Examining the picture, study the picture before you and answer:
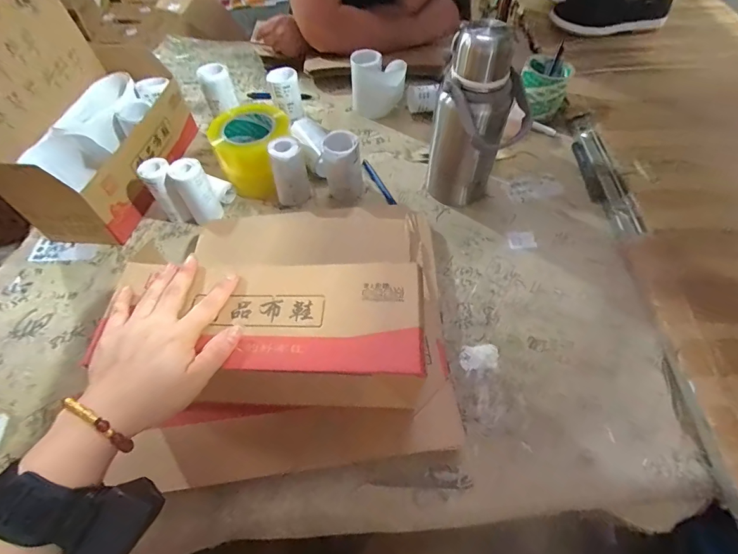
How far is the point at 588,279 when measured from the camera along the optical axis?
21.45 inches

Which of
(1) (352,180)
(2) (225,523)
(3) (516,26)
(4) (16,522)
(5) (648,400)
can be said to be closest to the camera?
(4) (16,522)

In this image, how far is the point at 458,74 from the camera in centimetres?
48.5

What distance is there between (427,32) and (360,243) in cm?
69.1

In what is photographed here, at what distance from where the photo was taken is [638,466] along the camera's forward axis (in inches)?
16.74

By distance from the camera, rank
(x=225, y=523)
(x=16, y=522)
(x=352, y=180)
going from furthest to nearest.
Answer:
(x=352, y=180) → (x=225, y=523) → (x=16, y=522)

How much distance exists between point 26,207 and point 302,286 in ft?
1.341

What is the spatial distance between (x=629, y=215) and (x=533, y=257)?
165 millimetres

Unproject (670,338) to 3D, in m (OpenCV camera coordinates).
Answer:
(0.356, 0.073, 0.462)

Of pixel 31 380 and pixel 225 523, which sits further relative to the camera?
pixel 31 380

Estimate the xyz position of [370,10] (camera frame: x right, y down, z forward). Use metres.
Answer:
(0.004, -0.603, 0.886)

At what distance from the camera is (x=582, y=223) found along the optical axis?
60.6 centimetres

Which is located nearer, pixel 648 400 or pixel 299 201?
pixel 648 400

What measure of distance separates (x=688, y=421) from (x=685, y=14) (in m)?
1.015

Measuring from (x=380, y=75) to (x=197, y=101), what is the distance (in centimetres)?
42.5

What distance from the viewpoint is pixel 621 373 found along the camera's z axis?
0.477 meters

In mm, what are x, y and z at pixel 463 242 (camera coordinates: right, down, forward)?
(141, -52, 583)

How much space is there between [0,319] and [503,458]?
65.4 centimetres

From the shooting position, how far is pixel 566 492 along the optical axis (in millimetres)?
422

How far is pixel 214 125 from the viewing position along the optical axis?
61.8 cm

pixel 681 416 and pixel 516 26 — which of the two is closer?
pixel 681 416

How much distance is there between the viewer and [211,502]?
401mm

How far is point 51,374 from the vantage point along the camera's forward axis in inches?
19.05
